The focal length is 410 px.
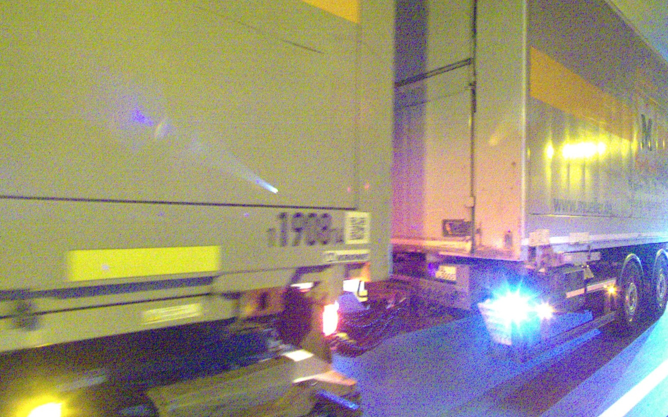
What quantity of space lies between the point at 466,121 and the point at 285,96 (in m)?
2.30

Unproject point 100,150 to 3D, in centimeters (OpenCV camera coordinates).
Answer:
(-70, -17, 127)

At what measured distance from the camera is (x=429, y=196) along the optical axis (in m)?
3.97

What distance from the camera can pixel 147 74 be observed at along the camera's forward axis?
1.33 meters

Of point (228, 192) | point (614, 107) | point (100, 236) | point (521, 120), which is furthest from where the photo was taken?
point (614, 107)

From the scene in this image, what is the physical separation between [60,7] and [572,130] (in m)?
4.06

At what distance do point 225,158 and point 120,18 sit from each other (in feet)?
1.73

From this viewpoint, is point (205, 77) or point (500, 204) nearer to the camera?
point (205, 77)

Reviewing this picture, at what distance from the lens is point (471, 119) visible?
11.9 feet

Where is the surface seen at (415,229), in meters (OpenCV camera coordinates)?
(0.82, 0.21, 4.09)

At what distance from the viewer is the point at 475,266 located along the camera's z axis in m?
3.90

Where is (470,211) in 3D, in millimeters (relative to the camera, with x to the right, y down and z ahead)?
(1208, 25, 3619)

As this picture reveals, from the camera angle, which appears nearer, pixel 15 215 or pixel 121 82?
pixel 15 215

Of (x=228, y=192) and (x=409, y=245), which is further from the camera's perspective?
(x=409, y=245)

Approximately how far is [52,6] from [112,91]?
0.35m

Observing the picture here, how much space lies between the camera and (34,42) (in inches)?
47.0

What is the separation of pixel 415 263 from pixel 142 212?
128 inches

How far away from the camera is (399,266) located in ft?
13.4

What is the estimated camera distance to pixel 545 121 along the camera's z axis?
348cm

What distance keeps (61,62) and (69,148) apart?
24 cm

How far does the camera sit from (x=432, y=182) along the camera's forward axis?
395cm

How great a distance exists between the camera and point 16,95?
3.94 feet

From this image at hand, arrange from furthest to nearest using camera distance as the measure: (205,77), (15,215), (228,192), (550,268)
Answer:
(550,268)
(228,192)
(205,77)
(15,215)
